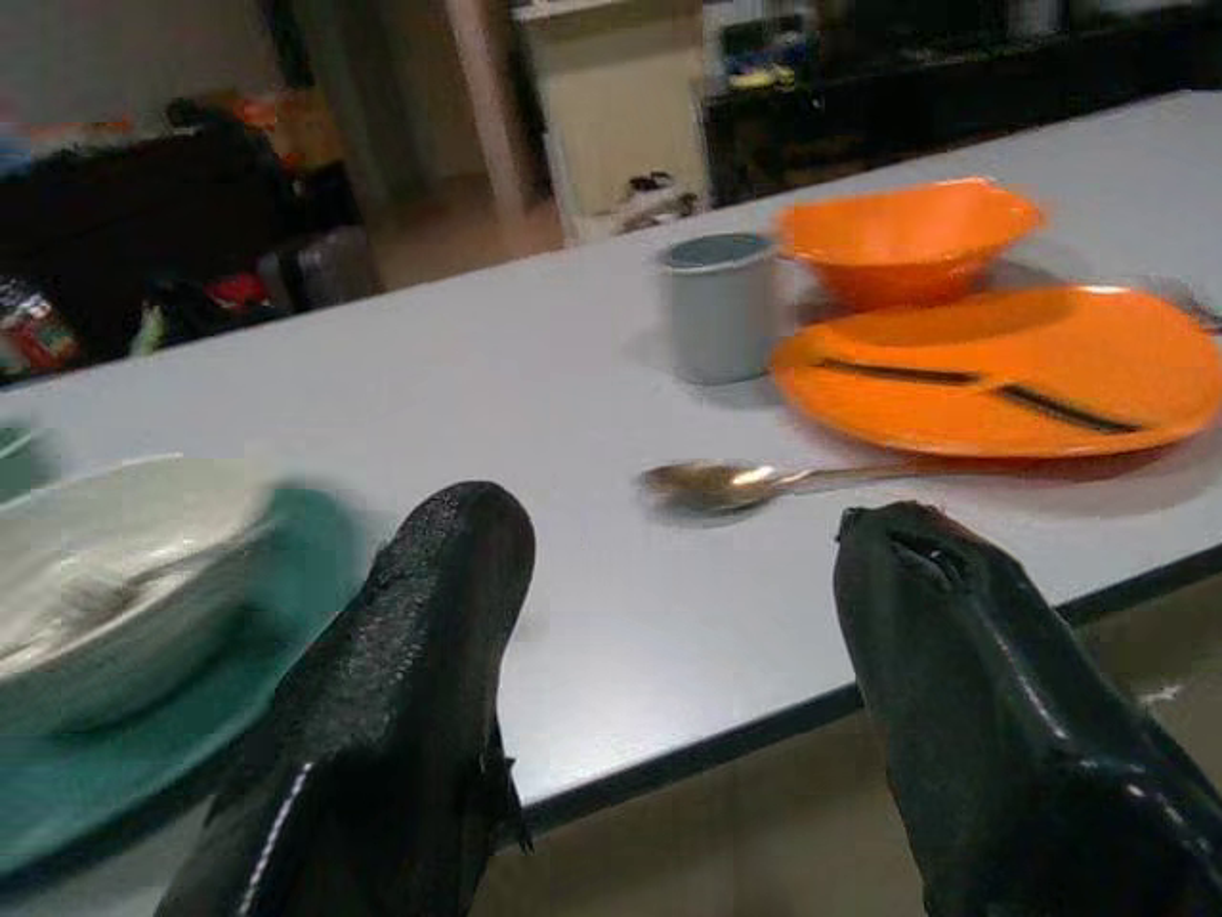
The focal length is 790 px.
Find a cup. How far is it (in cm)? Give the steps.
Pixel: (722, 316)
Opposite edges: (668, 314), (776, 303)
Apparent size = √((776 - 668)² + (314 - 303)²) = 109 px
Physical size ≈ 6.8 cm
Depth = focal length × physical size / apparent size = 790 × 6.8 / 109 = 49.3 cm
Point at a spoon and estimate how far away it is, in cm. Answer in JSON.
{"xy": [701, 486], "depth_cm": 38.8}
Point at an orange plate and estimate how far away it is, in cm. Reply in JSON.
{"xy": [1117, 354], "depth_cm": 43.6}
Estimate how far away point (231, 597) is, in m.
0.33
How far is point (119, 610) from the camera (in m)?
0.33
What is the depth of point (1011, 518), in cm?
34.2
